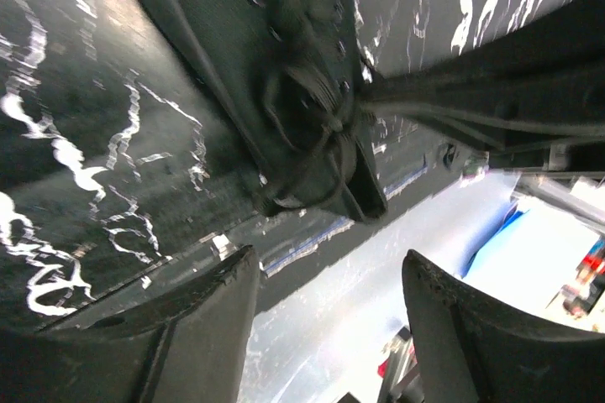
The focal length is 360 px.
### how far to the black shoe seen at column 270, row 50 from the fingertips
9.0 cm

